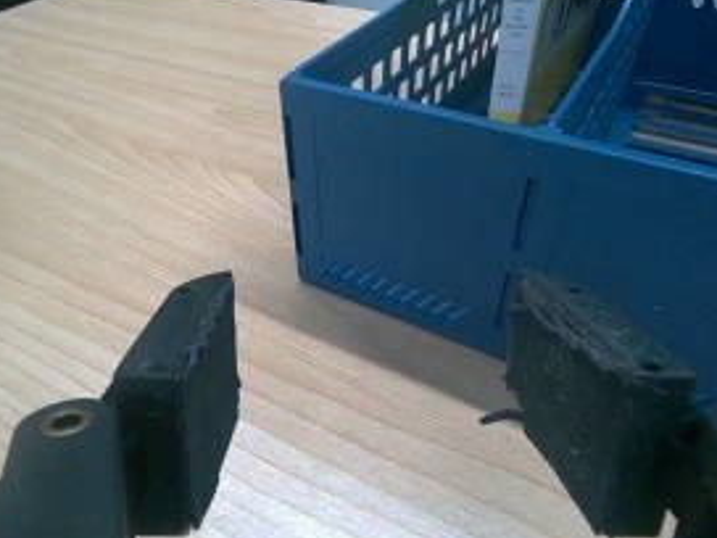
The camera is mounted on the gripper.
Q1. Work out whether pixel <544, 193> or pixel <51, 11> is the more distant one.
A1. pixel <51, 11>

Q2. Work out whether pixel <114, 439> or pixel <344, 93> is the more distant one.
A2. pixel <344, 93>

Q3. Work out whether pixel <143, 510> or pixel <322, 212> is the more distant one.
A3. pixel <322, 212>

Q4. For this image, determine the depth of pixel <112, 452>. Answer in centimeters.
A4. approx. 5.9 cm

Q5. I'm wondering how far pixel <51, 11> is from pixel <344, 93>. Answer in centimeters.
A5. approx. 49.4 cm

